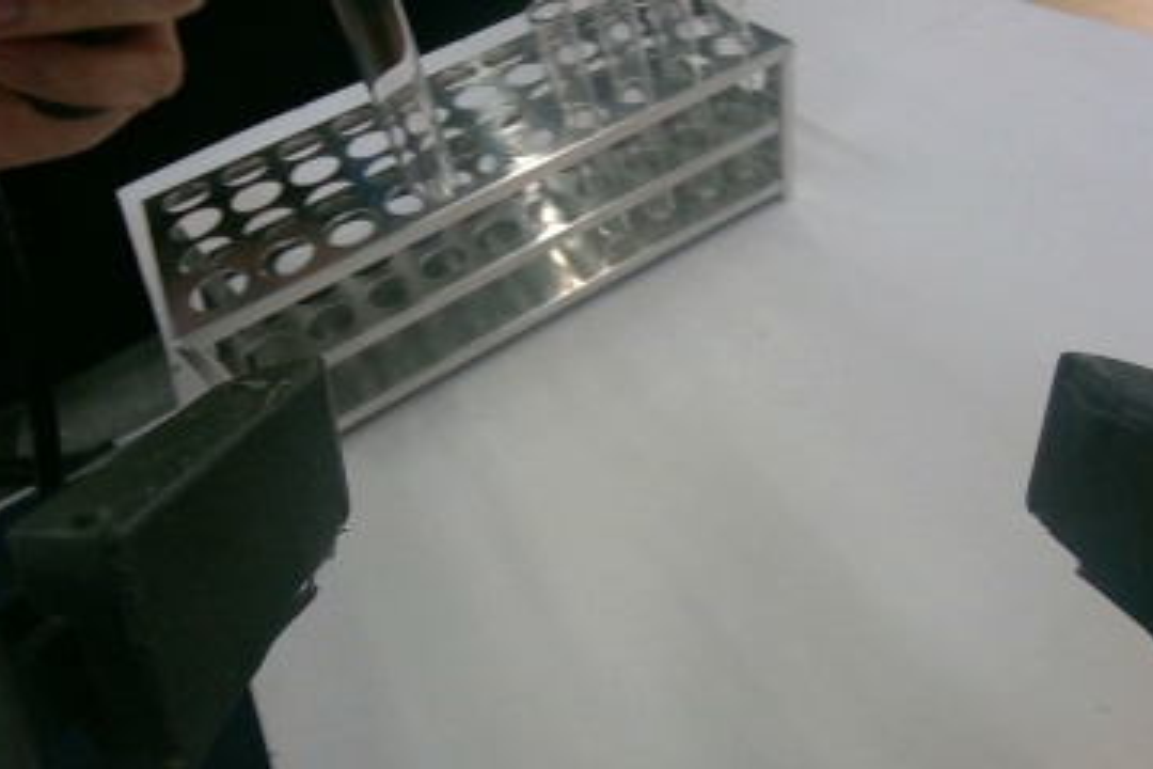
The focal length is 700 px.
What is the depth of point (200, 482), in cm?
6.1
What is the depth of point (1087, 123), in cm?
31.9
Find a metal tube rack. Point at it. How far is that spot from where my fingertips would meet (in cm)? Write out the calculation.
Where the fingertips would meet: pixel (690, 437), depth ≈ 11.2 cm
Metal tube rack: pixel (305, 261), depth ≈ 22.7 cm
Ahead = object depth - fingertip depth = 22.7 - 11.2 = 11.5 cm
Right of the fingertips ≈ -11.7 cm
Down from the fingertips ≈ -4.9 cm
Total distance = sqrt(ahead^2 + right^2 + down^2) = sqrt(11.5^2 + (-11.7)^2 + (-4.9)^2) = 17.1 cm
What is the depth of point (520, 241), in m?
0.264
